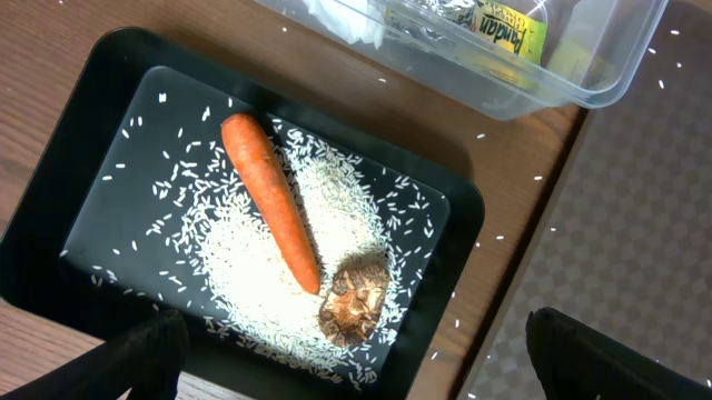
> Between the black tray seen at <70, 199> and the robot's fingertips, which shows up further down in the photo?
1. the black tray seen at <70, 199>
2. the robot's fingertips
2
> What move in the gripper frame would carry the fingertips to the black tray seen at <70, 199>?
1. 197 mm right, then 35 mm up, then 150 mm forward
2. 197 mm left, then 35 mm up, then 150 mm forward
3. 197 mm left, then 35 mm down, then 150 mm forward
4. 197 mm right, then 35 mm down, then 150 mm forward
3
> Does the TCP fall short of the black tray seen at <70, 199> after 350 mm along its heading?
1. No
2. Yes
1
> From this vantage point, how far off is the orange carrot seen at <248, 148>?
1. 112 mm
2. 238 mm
2
